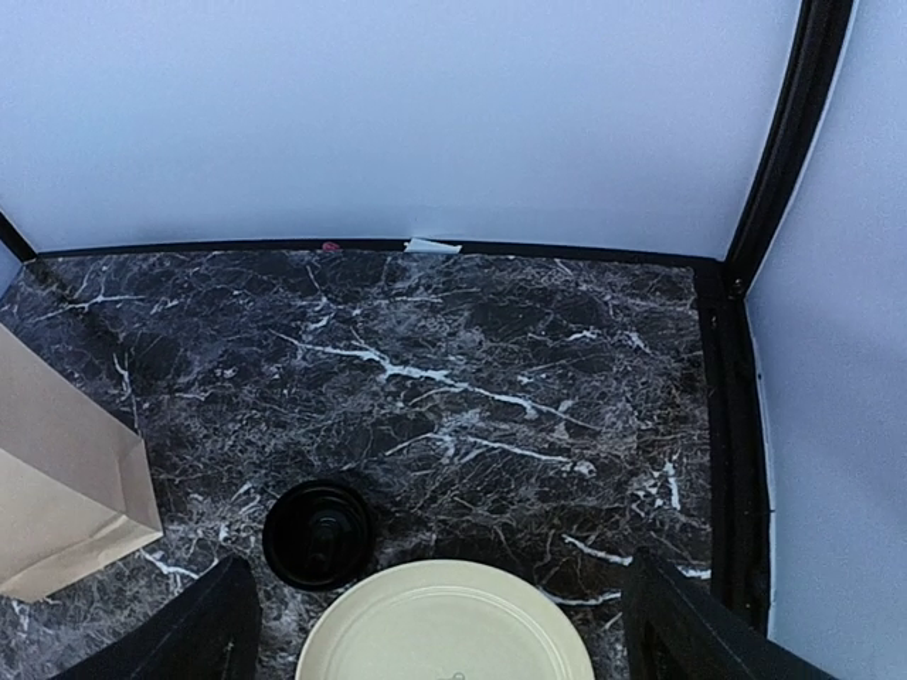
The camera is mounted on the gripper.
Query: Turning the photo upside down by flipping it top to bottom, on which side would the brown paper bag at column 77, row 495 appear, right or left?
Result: left
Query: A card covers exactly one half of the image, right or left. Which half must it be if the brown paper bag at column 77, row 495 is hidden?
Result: left
